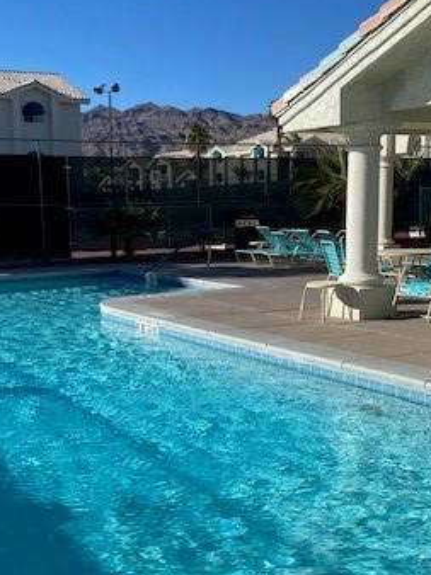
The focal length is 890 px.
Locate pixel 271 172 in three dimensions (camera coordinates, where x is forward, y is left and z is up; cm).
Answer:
(2394, -148, 306)

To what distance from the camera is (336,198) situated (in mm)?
24601

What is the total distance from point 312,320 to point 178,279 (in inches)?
249

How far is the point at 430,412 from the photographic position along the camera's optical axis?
7.16 metres

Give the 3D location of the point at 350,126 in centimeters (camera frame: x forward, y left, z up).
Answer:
(1076, -159, 191)

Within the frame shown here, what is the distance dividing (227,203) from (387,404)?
16207 millimetres

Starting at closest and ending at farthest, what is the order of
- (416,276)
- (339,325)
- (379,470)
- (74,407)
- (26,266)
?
(379,470) < (74,407) < (339,325) < (416,276) < (26,266)

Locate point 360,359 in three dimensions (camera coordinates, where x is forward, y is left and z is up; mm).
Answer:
(8352, -1349, -681)

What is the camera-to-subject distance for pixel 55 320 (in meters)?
13.4

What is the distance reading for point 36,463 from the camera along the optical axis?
6310 mm

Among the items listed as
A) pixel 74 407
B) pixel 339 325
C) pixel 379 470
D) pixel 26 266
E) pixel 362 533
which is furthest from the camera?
pixel 26 266

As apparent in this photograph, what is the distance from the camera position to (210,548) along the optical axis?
4.81 meters

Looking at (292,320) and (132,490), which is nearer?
(132,490)

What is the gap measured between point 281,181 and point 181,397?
16575 millimetres

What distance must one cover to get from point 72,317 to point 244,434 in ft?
23.6

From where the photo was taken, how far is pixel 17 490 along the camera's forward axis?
5727mm

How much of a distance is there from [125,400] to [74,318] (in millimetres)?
5517

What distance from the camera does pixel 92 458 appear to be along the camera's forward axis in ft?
21.2

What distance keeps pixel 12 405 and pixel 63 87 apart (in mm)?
41784

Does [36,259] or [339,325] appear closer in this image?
[339,325]

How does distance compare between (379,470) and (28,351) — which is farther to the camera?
(28,351)

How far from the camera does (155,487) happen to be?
5.83 m

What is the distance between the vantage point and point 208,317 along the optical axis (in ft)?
37.2
